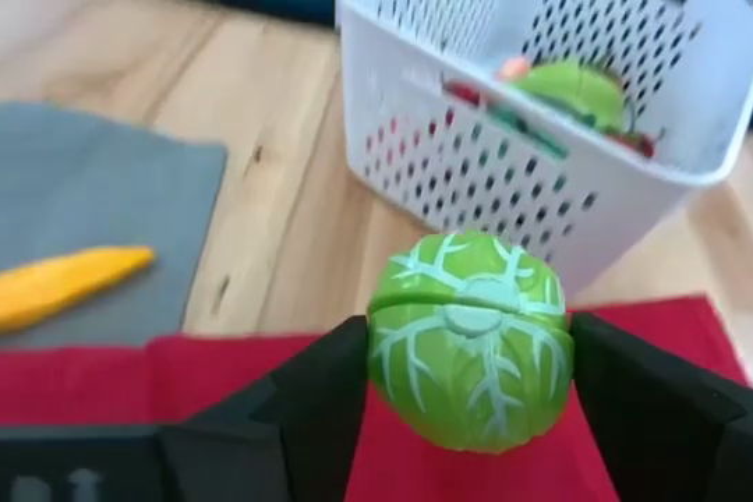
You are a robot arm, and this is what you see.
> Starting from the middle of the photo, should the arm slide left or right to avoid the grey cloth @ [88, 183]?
Right
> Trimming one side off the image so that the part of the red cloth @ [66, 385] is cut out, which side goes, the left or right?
Left
